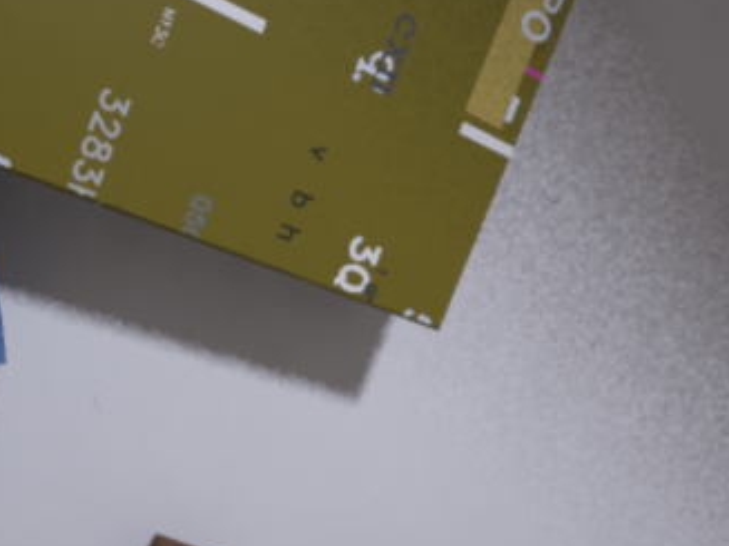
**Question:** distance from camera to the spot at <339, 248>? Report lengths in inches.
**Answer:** Close to 6.1 in.

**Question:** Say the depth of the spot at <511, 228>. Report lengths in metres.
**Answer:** Approximately 0.210 m.

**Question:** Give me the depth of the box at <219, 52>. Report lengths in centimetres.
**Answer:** Estimated at 13.6 cm.

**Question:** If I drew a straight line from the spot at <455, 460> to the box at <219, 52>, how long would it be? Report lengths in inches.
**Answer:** My estimate is 5.1 in.

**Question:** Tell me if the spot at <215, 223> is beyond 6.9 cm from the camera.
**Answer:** Yep

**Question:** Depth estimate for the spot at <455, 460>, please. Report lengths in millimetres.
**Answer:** Estimated at 216 mm.

